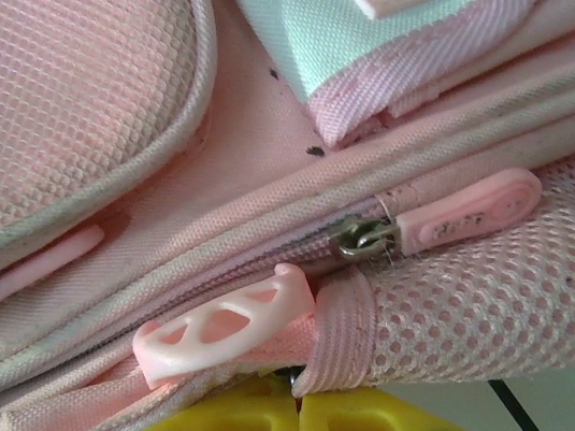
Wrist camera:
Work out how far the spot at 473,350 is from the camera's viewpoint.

~69 millimetres

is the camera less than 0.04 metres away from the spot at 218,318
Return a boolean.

false

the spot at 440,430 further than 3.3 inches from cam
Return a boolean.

false

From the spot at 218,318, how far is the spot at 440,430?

~38 millimetres

